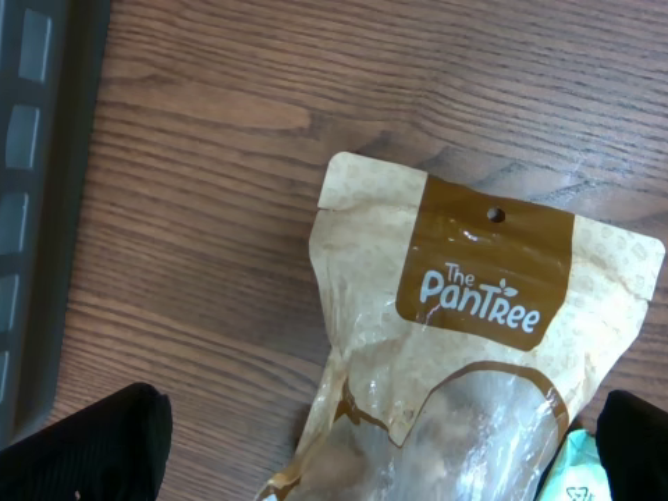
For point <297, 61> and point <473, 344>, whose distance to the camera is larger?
point <297, 61>
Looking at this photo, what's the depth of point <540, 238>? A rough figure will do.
~185 mm
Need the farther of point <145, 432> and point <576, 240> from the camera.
point <576, 240>
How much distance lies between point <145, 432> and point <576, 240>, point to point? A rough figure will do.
~176 mm
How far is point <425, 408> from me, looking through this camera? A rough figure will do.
~181 mm
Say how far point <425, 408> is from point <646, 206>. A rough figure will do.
~132 mm
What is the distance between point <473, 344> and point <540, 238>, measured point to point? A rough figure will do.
~54 mm
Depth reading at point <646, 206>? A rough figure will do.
~187 mm
